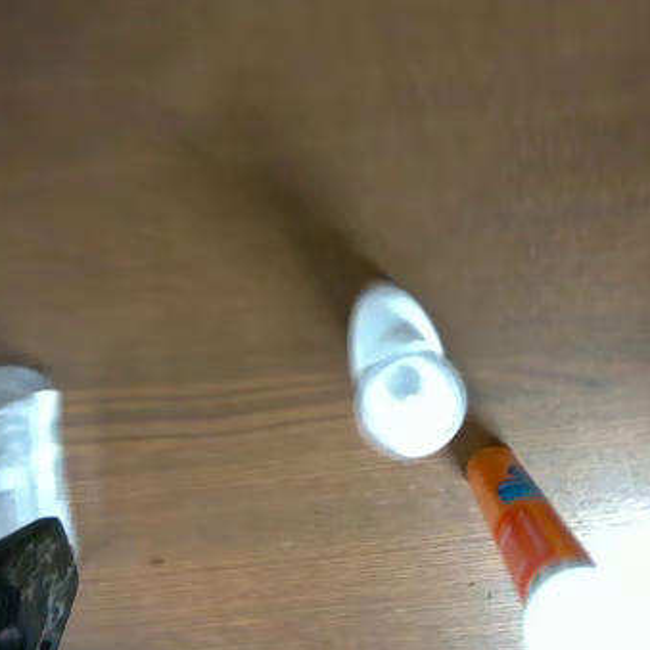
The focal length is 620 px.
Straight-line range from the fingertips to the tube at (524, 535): 14 centimeters.
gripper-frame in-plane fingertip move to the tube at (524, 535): Right: 5 centimeters, then down: 9 centimeters.
